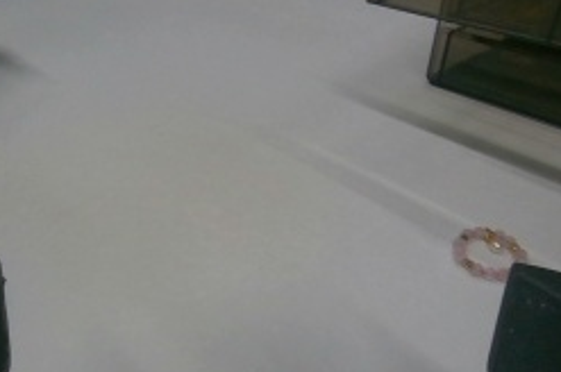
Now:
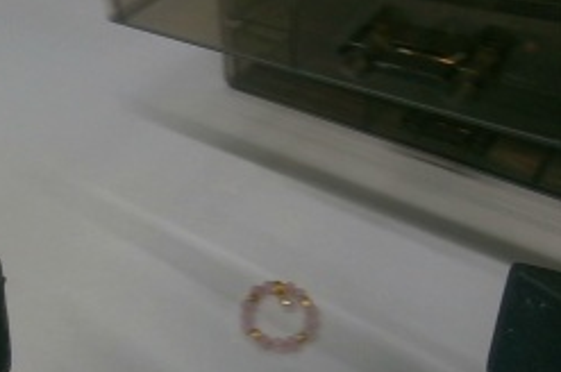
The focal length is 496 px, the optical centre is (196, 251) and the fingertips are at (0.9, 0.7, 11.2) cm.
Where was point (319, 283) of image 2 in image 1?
[525, 235]
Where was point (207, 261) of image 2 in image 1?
[418, 208]
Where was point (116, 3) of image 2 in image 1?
out of view
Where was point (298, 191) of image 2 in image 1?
[501, 168]
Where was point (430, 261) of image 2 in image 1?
out of view
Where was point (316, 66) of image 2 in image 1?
out of view
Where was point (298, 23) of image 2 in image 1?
out of view
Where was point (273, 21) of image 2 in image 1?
out of view
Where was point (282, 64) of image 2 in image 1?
[536, 36]
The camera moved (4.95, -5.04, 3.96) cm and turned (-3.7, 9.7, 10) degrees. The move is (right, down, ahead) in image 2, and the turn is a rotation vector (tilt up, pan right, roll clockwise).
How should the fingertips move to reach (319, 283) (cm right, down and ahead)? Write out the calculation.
Match in image 1: (525, 235)
Lens distortion: small
Without the rotation = (525, 235) rotated by (3.7, -9.7, -10) degrees = (408, 160)
Shift in y = 160 - 283 = -123 px
Pixels from centre = 160 - 251 = -91 px
Depth = (focal length * move down - pixels from centre * move ahead) / shift = (496 * (-5.04) - (-91) * 3.96) / (-123) = (-2499.84 - (-360.36)) / (-123) = -2139.48 / (-123) = 17.4 cm
Right of the camera = (x - centre x) * depth / focal length = (319 - 196) * 17.4 / 496 = 4.3 cm
Down from the camera = (y - centre y) * depth / focal length = (283 - 251) * 17.4 / 496 = 1.1 cm
From the fingertips = (right, down, depth) - fingertips = (4.3, 1.1, 17.4) - (0.9, 0.7, 11.2) = (3.4, 0.4, 6.2) cm
Between the fingers? no
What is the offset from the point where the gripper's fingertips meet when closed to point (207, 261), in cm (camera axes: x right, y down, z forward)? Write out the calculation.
Match in image 1: (418, 208)
Lens distortion: small
Without the rotation = (418, 208) rotated by (3.7, -9.7, -10) degrees = (313, 150)
Shift in y = 150 - 261 = -111 px
Pixels from centre = 150 - 251 = -101 px
Depth = (focal length * move down - pixels from centre * move ahead) / shift = (496 * (-5.04) - (-101) * 3.96) / (-111) = (-2499.84 - (-399.96)) / (-111) = -2099.88 / (-111) = 18.9 cm
Right of the camera = (x - centre x) * depth / focal length = (207 - 196) * 18.9 / 496 = 0.4 cm
Down from the camera = (y - centre y) * depth / focal length = (261 - 251) * 18.9 / 496 = 0.4 cm
From the fingertips = (right, down, depth) - fingertips = (0.4, 0.4, 18.9) - (0.9, 0.7, 11.2) = (-0.5, -0.3, 7.7) cm
Between the fingers? no
